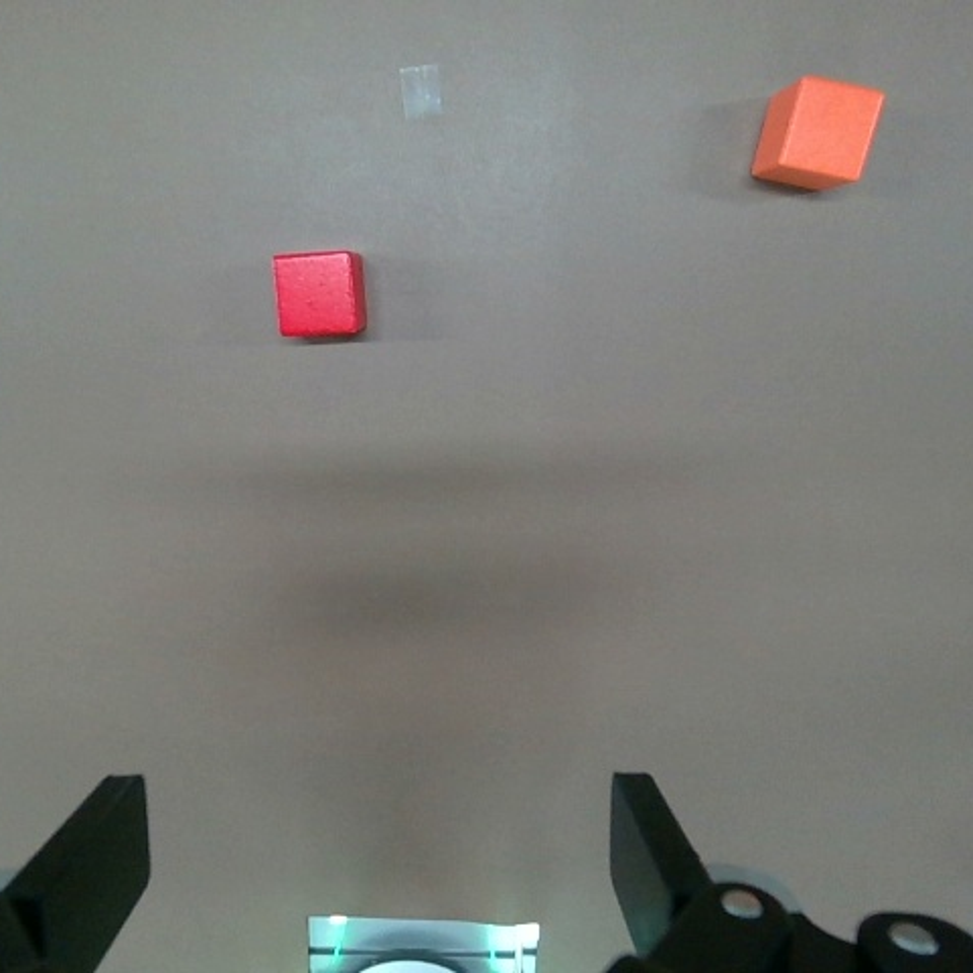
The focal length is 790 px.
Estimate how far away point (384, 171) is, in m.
0.509
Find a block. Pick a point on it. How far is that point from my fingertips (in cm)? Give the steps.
Where the fingertips would meet: at (380, 792), depth ~ 16.4 cm
Block: at (817, 130), depth ~ 45.8 cm
Forward = object depth - fingertip depth = 45.8 - 16.4 = 29.4 cm
Right of the fingertips ~ 23.8 cm
Down from the fingertips ~ -27.7 cm
Distance = sqrt(forward**2 + right**2 + down**2) = sqrt(29.4**2 + 23.8**2 + (-27.7)**2) = 46.9 cm
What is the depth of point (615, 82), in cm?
49.1
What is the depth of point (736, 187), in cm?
50.5
